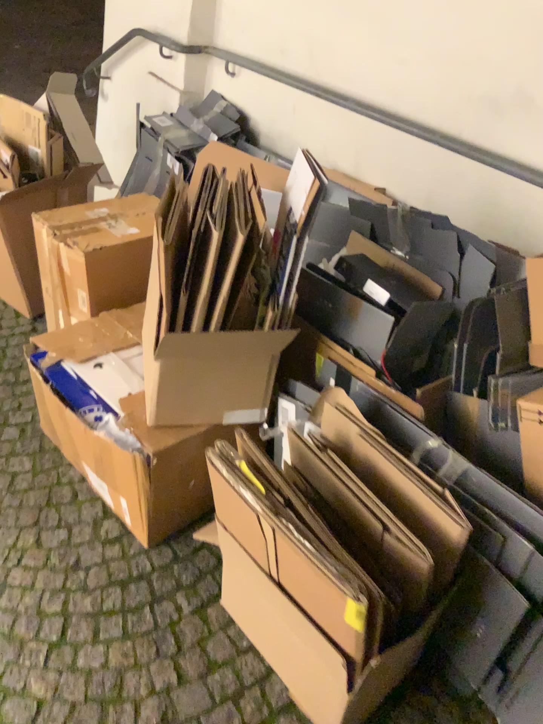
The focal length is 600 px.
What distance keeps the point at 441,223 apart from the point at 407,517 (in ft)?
2.37

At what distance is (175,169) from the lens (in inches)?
66.9

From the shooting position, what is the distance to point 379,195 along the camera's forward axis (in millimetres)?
1921

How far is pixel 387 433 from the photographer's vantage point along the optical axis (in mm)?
1276

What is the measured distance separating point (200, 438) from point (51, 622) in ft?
1.71

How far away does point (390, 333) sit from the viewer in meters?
1.36

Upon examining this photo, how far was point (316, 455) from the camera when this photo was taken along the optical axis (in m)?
1.18

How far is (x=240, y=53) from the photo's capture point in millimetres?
2396

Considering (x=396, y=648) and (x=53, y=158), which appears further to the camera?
(x=53, y=158)

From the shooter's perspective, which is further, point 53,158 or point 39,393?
point 53,158

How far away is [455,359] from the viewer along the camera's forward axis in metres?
1.44

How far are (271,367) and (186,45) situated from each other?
1.81m

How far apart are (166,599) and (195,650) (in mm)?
141

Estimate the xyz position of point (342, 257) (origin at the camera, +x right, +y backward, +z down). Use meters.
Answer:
(0.18, -1.55, -0.25)

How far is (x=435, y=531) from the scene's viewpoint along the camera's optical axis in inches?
43.7

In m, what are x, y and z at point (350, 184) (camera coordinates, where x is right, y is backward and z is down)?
(0.27, -2.05, -0.58)

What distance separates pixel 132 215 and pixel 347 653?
4.03ft

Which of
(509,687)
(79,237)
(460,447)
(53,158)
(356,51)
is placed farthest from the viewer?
(53,158)

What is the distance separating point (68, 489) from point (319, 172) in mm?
1079

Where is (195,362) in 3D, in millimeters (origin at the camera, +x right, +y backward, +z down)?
(-164, -1308, 17)

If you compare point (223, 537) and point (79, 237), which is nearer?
point (223, 537)

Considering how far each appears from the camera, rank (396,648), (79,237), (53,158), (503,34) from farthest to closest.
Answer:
(53,158)
(79,237)
(503,34)
(396,648)

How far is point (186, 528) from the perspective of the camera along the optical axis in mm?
1604
